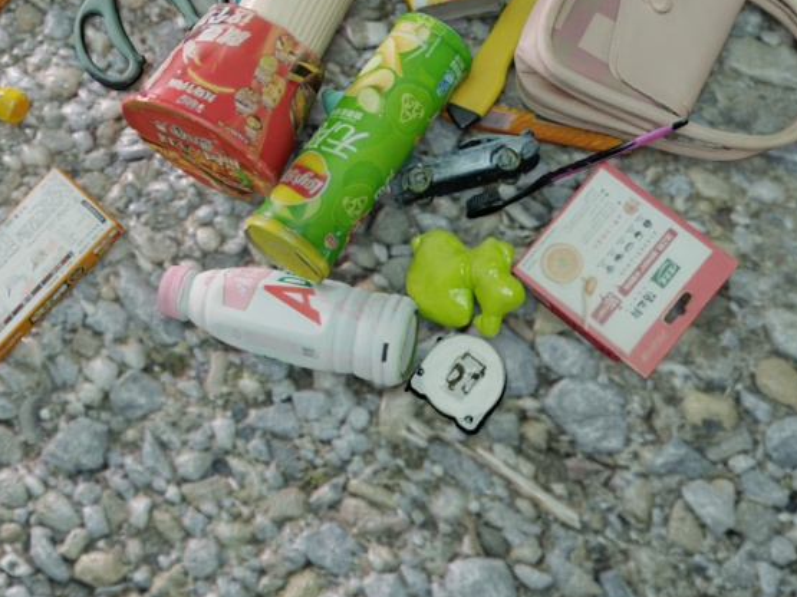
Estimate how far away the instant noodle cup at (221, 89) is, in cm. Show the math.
Edges: (284, 29), (179, 169)
Physical size across the line of sight ~ 13.6 cm
Apparent size = sqrt((284 - 179)**2 + (169 - 29)**2) = 175 px
Focal length ~ 1320 px
Distance = focal length * physical size / apparent size = 1320 * 13.6 / 175 = 102.6 cm
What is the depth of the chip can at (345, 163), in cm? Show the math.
Edges: (440, 19), (275, 263)
Physical size across the line of sight ~ 22.2 cm
Apparent size = sqrt((440 - 275)**2 + (263 - 19)**2) = 295 px
Distance = focal length * physical size / apparent size = 1320 * 22.2 / 295 = 99.3 cm
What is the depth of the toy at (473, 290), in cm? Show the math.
Edges: (405, 288), (524, 288)
Physical size across the line of sight ~ 8.9 cm
Apparent size = 524 - 405 = 119 px
Distance = focal length * physical size / apparent size = 1320 * 8.9 / 119 = 98.7 cm
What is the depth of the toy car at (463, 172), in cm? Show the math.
Edges: (389, 183), (539, 148)
Physical size across the line of sight ~ 12.0 cm
Apparent size = sqrt((539 - 389)**2 + (183 - 148)**2) = 154 px
Distance = focal length * physical size / apparent size = 1320 * 12.0 / 154 = 102.9 cm
